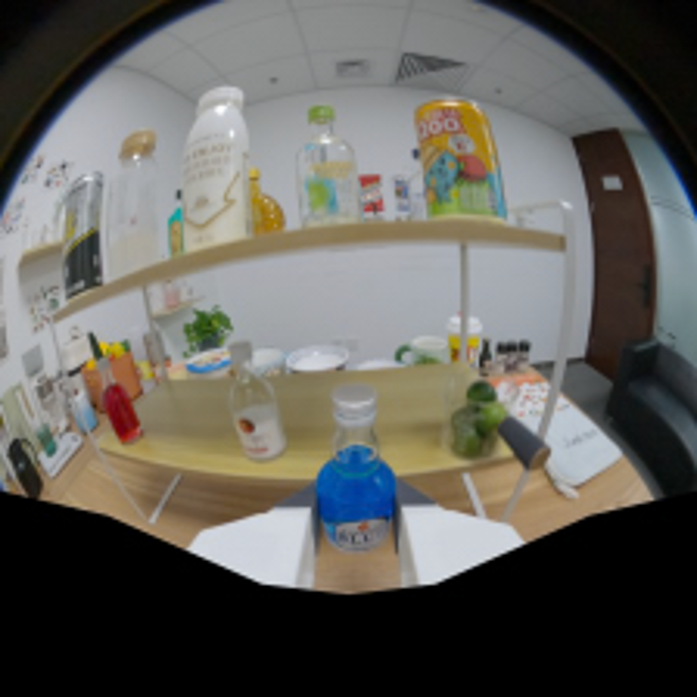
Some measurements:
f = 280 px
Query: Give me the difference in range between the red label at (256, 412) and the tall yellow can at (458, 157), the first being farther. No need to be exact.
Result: 71 mm
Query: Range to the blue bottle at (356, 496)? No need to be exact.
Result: 96 mm
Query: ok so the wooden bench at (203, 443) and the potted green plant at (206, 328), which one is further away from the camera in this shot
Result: the potted green plant
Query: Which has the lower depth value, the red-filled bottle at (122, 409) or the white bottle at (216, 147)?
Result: the white bottle
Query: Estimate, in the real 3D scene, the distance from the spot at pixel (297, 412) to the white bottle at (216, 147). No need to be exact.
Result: 257 mm
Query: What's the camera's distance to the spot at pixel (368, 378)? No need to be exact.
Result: 344 mm
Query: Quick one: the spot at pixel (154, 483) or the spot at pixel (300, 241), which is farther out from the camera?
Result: the spot at pixel (154, 483)
